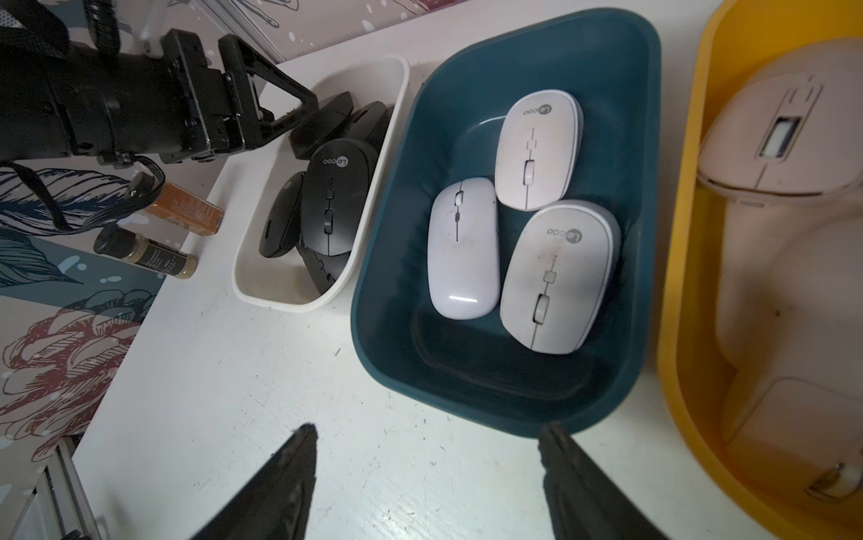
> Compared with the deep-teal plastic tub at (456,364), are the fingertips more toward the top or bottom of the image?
bottom
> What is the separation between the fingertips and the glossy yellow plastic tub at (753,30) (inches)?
around 10.1 inches
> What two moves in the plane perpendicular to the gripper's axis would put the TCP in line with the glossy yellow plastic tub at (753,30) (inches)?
right by 6.9 inches / up by 4.8 inches
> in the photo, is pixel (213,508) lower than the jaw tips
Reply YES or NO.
YES
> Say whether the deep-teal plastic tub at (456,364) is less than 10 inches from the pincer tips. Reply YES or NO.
YES
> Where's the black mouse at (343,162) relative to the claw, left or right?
left
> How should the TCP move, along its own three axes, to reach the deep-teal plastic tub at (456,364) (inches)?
right by 0.8 inches / down by 2.8 inches / forward by 4.2 inches
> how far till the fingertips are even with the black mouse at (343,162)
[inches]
around 7.5 inches
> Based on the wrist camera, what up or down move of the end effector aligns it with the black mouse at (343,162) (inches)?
up by 1.9 inches
